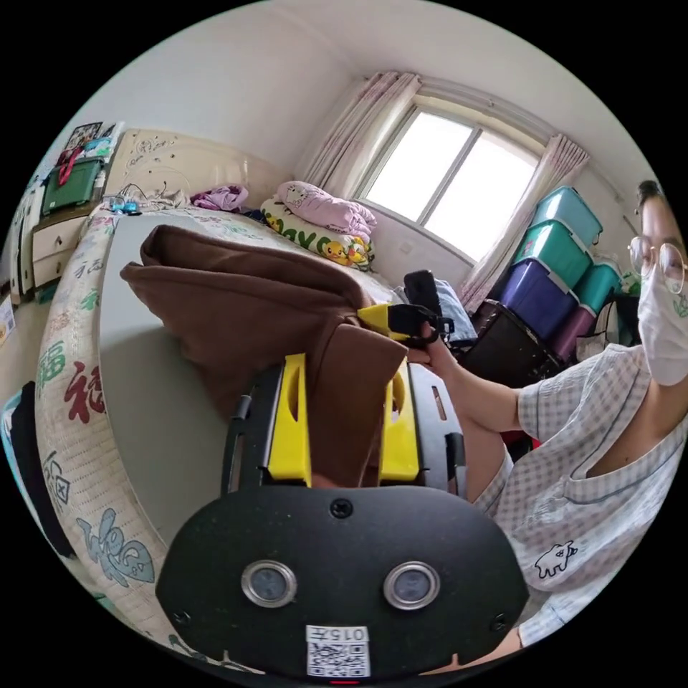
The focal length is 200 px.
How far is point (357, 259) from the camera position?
191.9 centimetres

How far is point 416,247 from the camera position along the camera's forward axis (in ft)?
6.922

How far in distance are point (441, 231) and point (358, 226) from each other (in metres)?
1.124

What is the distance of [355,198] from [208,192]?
1913mm

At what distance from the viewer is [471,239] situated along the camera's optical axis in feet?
6.226

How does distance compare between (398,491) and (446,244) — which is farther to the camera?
(446,244)

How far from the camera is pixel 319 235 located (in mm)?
1666

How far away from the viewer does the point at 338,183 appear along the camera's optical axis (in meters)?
2.099

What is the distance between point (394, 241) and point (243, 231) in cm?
169.3

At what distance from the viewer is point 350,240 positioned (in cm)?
171.7

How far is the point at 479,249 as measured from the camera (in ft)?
6.170

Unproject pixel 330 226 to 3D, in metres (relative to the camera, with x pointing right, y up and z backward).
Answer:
(-0.161, 1.133, -1.644)

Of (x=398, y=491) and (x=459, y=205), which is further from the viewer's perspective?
(x=459, y=205)

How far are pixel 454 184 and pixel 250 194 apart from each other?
8.607ft

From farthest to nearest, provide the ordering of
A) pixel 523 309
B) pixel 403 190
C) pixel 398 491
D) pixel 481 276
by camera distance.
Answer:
pixel 403 190 > pixel 481 276 > pixel 523 309 > pixel 398 491

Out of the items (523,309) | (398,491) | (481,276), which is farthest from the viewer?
(481,276)

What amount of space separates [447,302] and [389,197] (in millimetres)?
2074

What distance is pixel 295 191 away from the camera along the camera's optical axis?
66.93 inches

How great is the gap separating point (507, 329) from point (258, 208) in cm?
299.2

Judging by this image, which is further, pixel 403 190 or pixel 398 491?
pixel 403 190

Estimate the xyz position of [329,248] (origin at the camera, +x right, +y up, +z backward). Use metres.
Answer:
(-0.164, 0.908, -1.671)

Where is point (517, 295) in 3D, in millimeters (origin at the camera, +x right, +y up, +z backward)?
(1258, 397, -1134)

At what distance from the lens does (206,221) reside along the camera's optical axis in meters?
1.186
